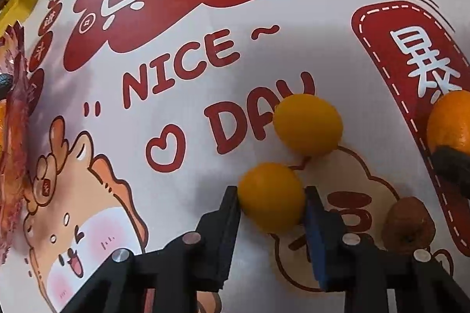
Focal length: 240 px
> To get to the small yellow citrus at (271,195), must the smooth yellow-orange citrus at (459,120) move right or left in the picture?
left
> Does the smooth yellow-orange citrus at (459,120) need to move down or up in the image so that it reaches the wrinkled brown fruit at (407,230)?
down
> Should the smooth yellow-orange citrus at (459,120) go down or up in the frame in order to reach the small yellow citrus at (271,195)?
down
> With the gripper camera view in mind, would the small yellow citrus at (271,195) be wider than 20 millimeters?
yes
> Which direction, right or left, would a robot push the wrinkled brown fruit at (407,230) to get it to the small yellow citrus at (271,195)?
left
